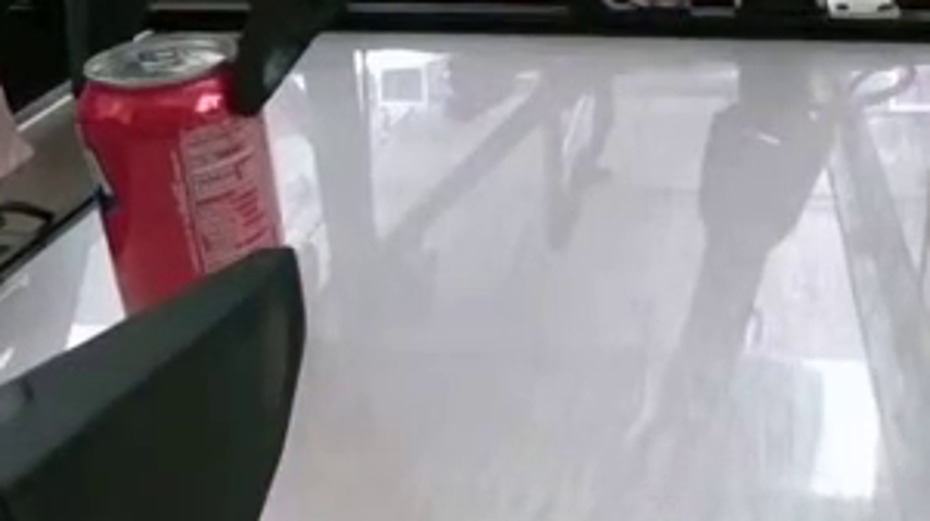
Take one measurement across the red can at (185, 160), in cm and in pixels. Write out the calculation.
Actual size ≈ 5.6 cm
Opposite edges: (104, 182), (263, 141)
Apparent size = √((263 − 104)² + (182 − 141)²) = 164 px
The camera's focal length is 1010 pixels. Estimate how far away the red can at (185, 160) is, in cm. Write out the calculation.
Depth = focal length × actual size / apparent size = 1010 × 5.6 / 164 = 34.5 cm
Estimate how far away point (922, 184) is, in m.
0.522
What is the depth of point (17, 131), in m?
2.688
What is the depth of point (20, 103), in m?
2.741
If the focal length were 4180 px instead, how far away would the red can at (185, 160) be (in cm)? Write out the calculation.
Depth = focal length × actual size / apparent size = 4180 × 5.6 / 164 = 142.7 cm
